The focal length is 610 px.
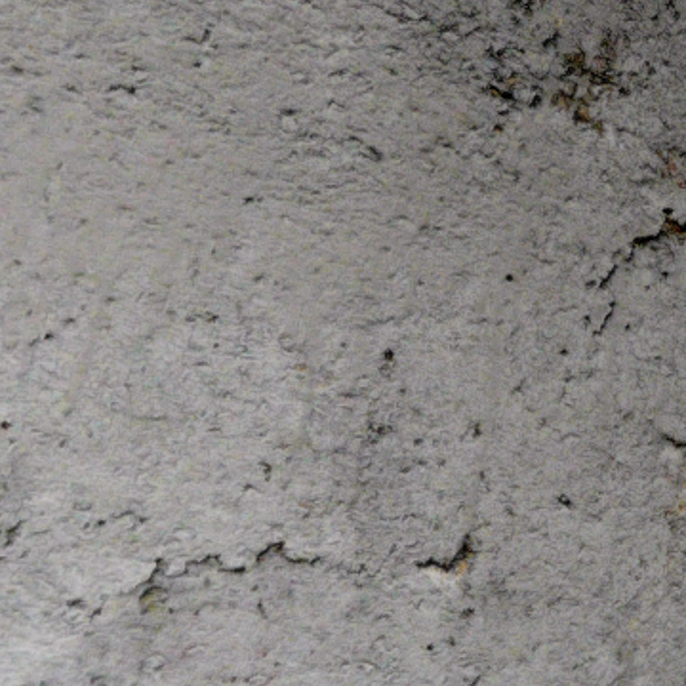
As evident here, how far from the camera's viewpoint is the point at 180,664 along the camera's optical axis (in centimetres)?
174

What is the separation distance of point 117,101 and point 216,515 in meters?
1.24

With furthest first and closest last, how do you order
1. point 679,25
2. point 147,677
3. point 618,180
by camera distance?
1. point 679,25
2. point 618,180
3. point 147,677

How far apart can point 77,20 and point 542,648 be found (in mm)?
2411

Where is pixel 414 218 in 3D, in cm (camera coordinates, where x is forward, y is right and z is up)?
(210, 25, 41)

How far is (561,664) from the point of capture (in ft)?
6.20

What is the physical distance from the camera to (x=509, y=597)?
75.1 inches

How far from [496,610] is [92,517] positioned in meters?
1.26

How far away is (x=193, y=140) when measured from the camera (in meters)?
2.03

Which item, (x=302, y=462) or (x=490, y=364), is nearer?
(x=302, y=462)

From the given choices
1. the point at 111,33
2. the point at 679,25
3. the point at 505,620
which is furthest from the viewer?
the point at 679,25

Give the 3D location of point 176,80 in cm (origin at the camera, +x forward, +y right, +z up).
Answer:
(206, -47, 76)

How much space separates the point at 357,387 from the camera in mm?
1964

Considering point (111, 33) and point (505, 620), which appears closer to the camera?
point (505, 620)

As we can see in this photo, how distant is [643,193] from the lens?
7.42 feet

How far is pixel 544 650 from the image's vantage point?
189cm

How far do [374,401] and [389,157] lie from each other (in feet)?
2.67

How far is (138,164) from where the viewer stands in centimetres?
199

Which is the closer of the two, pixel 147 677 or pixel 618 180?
pixel 147 677

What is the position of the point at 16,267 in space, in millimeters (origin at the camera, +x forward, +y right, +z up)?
(1888, -871, 186)

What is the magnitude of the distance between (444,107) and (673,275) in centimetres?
105

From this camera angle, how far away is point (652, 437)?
209 centimetres

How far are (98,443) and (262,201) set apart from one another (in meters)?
0.87
